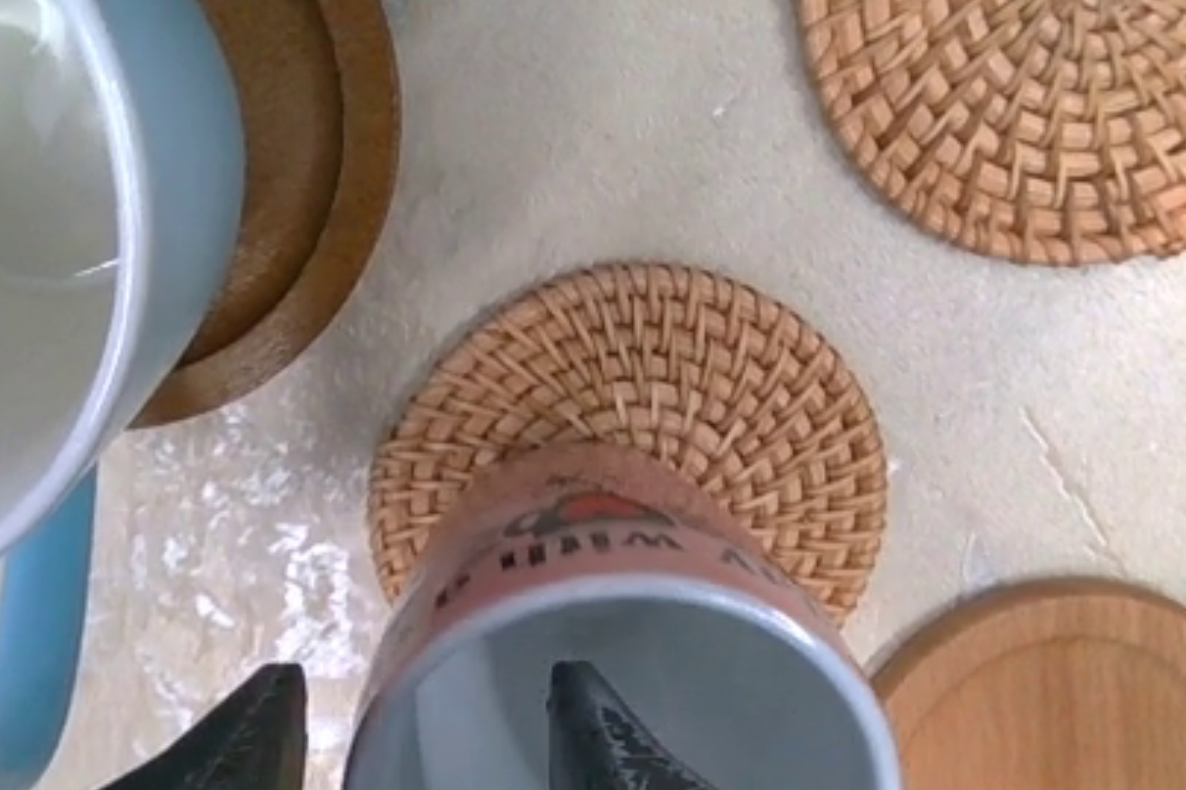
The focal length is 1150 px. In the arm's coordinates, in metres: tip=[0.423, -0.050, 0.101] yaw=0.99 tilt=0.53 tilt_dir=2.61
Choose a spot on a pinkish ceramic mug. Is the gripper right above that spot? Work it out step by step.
Pinkish ceramic mug: pixel (550, 544)
Spot straight below the gripper: (427, 692)
Offset right in the picture: about 0.016 m
Offset up in the picture: about 0.021 m
Picture right, in the arm's axes = (cos(yaw), sin(yaw)) = (cos(0.99), sin(0.99)) = (0.549, 0.836)
Picture up, in the arm's axes = (-sin(yaw), cos(yaw)) = (-0.836, 0.549)
Move = offset right * picture right + offset up * picture up = 0.016 * (0.549, 0.836) + 0.021 * (-0.836, 0.549) = (-0.009, 0.025) m
New position = tip + move = (0.423, -0.050) + (-0.009, 0.025) = (0.414, -0.025) m
Distance to move = sqrt((-0.009)^2 + 0.025^2) = 0.027 m
Lined up (within 0.02 m)? 0.027 >= 0.02, so no
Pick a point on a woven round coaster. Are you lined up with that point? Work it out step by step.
Woven round coaster: pixel (629, 374)
Spot straight below the gripper: (427, 692)
Offset right in the picture: about 0.033 m
Offset up in the picture: about 0.028 m
Picture right, in the arm's axes = (cos(yaw), sin(yaw)) = (cos(0.99), sin(0.99)) = (0.549, 0.836)
Picture up, in the arm's axes = (-sin(yaw), cos(yaw)) = (-0.836, 0.549)
Move = offset right * picture right + offset up * picture up = 0.033 * (0.549, 0.836) + 0.028 * (-0.836, 0.549) = (-0.005, 0.043) m
New position = tip + move = (0.423, -0.050) + (-0.005, 0.043) = (0.418, -0.007) m
Distance to move = sqrt((-0.005)^2 + 0.043^2) = 0.043 m
Lined up (within 0.02 m)? 0.043 >= 0.02, so no
